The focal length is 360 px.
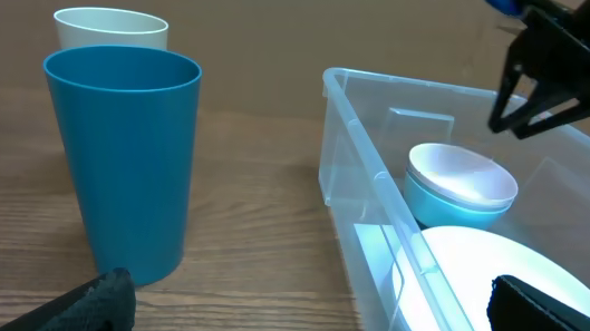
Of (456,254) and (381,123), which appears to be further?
(381,123)

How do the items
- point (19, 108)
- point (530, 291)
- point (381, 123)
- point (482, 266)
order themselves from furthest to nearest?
point (19, 108) > point (381, 123) > point (482, 266) > point (530, 291)

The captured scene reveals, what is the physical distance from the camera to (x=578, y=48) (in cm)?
25.6

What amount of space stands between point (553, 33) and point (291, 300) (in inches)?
11.74

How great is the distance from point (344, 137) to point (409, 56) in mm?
333

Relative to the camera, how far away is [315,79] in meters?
0.597

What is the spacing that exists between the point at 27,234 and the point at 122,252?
0.116 metres

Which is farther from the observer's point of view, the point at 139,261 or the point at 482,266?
the point at 482,266

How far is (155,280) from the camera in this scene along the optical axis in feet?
0.971

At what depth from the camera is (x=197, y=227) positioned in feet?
1.179

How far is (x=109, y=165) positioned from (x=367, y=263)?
0.191 metres

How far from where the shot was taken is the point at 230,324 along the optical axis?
0.274 metres

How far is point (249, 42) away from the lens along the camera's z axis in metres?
0.558

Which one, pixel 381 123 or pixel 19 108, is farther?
pixel 19 108

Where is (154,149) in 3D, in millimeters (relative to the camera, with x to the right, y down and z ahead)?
(-86, -10, 228)

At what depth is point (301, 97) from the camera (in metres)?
0.612

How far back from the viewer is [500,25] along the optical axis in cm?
56.8

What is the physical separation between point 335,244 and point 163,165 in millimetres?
197

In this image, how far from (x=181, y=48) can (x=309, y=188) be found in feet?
0.985

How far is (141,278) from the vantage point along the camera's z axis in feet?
0.943

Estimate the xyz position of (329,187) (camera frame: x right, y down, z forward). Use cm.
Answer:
(4.0, 2.5, 41.5)

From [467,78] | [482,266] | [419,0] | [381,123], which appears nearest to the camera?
[482,266]

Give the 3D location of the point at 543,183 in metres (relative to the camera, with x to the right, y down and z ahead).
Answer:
(0.308, 0.022, 0.429)
